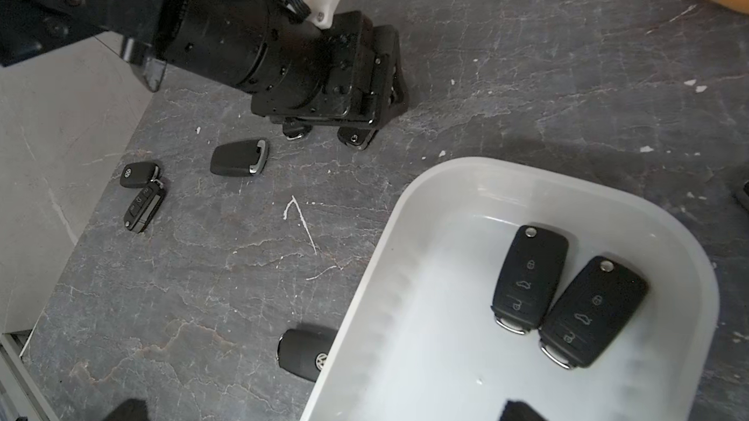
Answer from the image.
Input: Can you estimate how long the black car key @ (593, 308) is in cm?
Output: 6.9 cm
